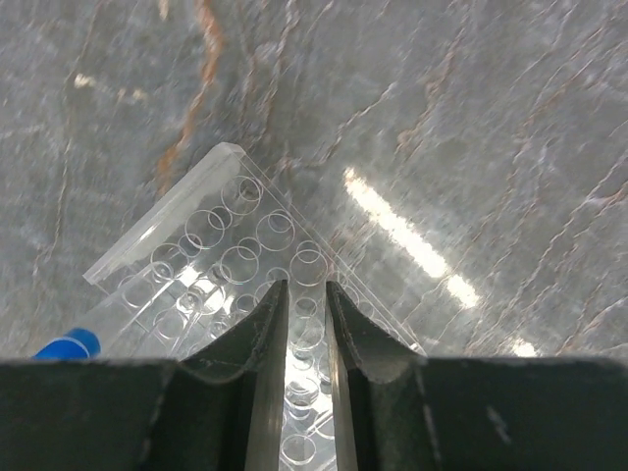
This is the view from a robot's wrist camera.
In this picture, how far from the camera is the spot at pixel (x=263, y=257) in cm?

18.0 cm

how far between the spot at pixel (x=277, y=288) and the spot at pixel (x=229, y=164)
[cm]

6.9 cm

Which of the spot at pixel (x=334, y=236) or the spot at pixel (x=277, y=288) is the shorter distance from the camera?

the spot at pixel (x=277, y=288)

How far away does the spot at pixel (x=387, y=330) sit from the point where this was shot in cm?

18.8 cm

How far into the scene is the spot at pixel (x=362, y=143), counting from the camera in cm?

17.1 cm

The spot at pixel (x=220, y=161) is how far from the camera in cm?

17.2 cm

How far is the spot at pixel (x=229, y=164) from me, looking through this camera in cm?

17.2 cm

How far are the spot at pixel (x=387, y=330) and the spot at pixel (x=362, y=143) from each other in cm?

9.0 cm

